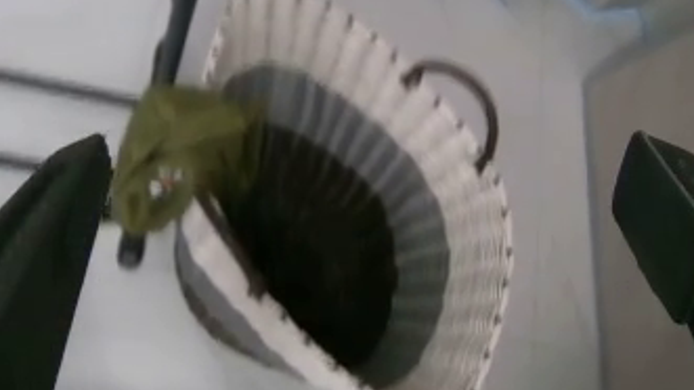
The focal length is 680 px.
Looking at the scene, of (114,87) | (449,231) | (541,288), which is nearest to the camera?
(449,231)

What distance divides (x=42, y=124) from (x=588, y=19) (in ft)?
3.98

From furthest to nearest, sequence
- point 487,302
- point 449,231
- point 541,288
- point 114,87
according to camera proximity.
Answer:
point 541,288, point 114,87, point 449,231, point 487,302

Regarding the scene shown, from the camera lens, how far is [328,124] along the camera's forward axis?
1006 millimetres

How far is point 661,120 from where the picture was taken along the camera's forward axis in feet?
4.40

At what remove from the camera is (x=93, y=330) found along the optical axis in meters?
1.04

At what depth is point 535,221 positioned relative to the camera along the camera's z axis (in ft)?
4.55

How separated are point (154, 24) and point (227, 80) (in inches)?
18.38

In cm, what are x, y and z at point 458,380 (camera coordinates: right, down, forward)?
(12.3, 20.8, 77.9)

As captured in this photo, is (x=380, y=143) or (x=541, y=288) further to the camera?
(x=541, y=288)

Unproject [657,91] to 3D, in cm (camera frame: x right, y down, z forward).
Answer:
(60.9, -20.6, 136.0)

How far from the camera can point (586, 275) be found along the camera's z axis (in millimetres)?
1395

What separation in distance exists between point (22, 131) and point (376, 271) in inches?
24.53

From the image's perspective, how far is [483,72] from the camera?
1449 millimetres

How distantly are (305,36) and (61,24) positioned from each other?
546mm

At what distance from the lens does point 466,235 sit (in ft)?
2.88

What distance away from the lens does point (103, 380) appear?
103.1cm

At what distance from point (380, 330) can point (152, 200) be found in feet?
1.49

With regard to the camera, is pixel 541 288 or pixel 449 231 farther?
pixel 541 288

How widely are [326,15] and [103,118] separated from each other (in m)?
0.51

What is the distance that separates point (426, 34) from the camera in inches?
56.18

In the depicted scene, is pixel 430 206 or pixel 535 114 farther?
pixel 535 114

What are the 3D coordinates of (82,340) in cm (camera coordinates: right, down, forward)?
(-41.0, 22.4, 103.2)
